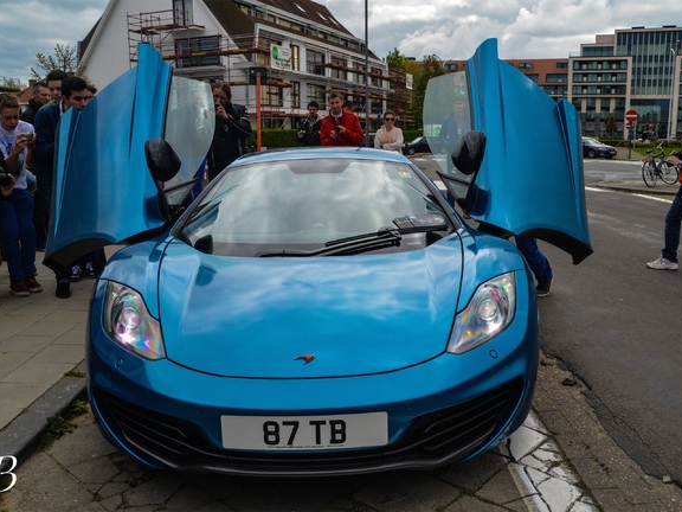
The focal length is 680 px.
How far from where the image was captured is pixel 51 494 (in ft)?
8.66

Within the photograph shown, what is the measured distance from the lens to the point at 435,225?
3.41m

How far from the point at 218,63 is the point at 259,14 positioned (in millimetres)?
8429

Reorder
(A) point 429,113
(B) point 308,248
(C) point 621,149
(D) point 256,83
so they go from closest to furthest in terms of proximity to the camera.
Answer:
(B) point 308,248 → (A) point 429,113 → (D) point 256,83 → (C) point 621,149

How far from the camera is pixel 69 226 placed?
3.83m

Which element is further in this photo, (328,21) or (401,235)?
(328,21)

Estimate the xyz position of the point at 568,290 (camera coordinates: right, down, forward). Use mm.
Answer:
(2026, 310, 6046)

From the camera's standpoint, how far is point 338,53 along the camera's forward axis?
67999mm

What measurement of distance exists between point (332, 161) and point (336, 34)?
70.7m

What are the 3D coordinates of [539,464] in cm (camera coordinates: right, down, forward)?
(82, 86, 280)

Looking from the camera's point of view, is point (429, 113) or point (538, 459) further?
point (429, 113)

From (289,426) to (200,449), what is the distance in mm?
359

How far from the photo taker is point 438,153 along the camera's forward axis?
17.7ft

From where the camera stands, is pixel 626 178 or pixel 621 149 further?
pixel 621 149

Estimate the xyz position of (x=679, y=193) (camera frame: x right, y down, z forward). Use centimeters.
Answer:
(348, -64, 701)

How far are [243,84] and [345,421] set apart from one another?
2032 inches

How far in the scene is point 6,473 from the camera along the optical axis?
110 inches

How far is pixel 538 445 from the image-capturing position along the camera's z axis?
2.99 m

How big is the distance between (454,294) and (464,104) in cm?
213

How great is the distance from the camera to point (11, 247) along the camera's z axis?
5.74 m

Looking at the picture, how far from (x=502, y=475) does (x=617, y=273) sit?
4645mm

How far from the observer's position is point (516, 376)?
8.36ft

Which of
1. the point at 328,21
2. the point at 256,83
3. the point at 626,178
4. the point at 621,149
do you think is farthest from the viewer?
the point at 328,21
